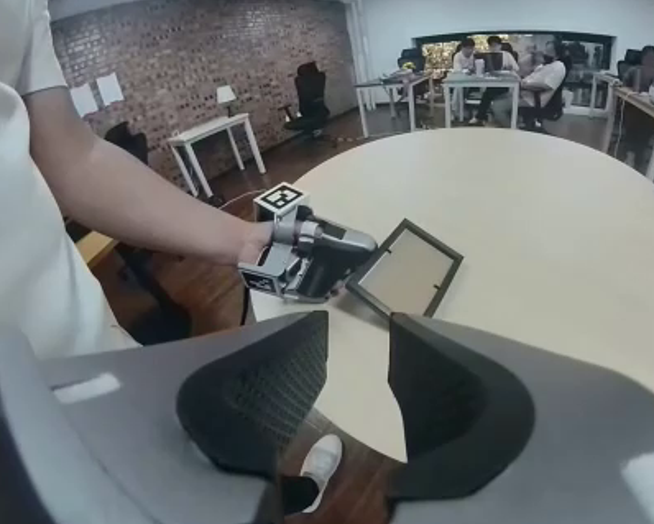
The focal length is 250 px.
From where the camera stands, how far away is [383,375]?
256 millimetres

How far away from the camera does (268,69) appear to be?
2.494 meters

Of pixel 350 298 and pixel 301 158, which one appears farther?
pixel 301 158

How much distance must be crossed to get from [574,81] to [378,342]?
4.112 m

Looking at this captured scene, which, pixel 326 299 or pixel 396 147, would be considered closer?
pixel 326 299

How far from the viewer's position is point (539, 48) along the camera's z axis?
1755 mm

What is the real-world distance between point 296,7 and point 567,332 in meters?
4.161

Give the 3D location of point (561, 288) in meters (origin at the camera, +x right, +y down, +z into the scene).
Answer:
(0.299, 0.051, 0.248)

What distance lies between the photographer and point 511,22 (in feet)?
5.654

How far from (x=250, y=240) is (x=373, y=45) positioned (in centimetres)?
466.4

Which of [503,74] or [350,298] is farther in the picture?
[503,74]

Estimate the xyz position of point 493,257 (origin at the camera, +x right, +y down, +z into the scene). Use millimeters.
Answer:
(243, 2, 322)

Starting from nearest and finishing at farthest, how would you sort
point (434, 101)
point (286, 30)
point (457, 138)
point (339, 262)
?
point (339, 262)
point (457, 138)
point (286, 30)
point (434, 101)

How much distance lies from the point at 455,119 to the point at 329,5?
2795 mm

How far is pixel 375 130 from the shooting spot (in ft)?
9.272

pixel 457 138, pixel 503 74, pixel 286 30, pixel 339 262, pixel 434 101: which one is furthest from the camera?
pixel 434 101

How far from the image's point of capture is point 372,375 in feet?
0.849

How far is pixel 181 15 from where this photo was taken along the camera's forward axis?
154.5 centimetres

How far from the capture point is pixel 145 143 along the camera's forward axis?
4.387 ft

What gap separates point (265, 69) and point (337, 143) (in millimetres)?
1325

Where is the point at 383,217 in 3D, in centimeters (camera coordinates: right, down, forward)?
(10.6, -8.2, 45.6)

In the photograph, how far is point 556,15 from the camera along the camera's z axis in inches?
50.61

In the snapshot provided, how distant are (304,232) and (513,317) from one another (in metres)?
0.278
